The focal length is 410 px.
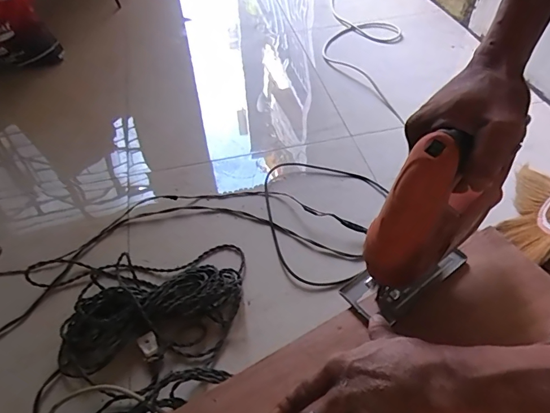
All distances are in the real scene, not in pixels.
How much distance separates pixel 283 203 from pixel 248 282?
0.685 ft

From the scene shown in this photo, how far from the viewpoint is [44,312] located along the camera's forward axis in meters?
0.80

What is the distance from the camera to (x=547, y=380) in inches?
8.58

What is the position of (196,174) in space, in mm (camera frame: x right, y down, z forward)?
(-192, -79, 1019)

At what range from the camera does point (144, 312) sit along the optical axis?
0.76 m

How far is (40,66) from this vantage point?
4.321 ft

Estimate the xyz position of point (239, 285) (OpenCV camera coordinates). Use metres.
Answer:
(-0.070, 0.155, 0.808)

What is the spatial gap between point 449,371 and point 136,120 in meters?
1.54

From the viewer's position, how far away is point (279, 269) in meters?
0.85

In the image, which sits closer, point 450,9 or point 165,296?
point 165,296

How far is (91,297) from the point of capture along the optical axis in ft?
2.61

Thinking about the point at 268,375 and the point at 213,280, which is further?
the point at 213,280

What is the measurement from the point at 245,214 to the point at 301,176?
17.1 cm

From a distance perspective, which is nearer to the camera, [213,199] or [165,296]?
[165,296]

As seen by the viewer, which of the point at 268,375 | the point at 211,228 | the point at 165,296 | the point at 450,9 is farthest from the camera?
the point at 450,9

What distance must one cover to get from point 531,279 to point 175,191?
2.462 ft

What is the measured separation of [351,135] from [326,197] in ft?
0.69

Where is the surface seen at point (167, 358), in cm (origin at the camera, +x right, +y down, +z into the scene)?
(-19.2, 27.1, 73.7)

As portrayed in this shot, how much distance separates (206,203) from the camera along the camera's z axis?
973 millimetres

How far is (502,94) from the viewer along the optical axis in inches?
12.07

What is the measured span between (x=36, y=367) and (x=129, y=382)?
18.9 centimetres

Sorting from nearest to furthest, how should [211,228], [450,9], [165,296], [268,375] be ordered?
[268,375], [165,296], [211,228], [450,9]

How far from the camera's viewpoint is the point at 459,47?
1.41 meters
